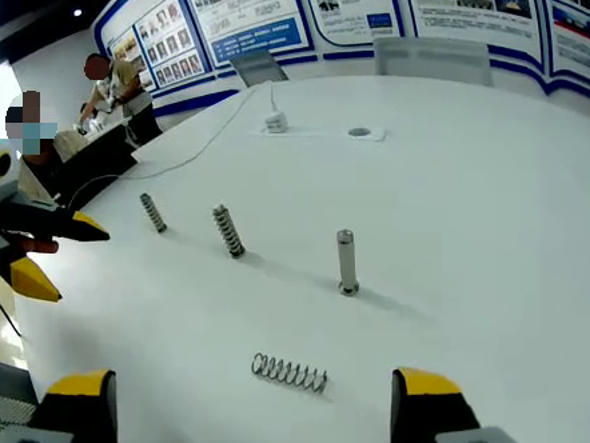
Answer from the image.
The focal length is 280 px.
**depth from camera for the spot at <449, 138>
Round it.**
Estimated at 0.4 m.

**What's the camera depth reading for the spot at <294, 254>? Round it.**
I'd say 0.3 m.

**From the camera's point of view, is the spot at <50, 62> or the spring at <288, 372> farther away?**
That would be the spot at <50, 62>.

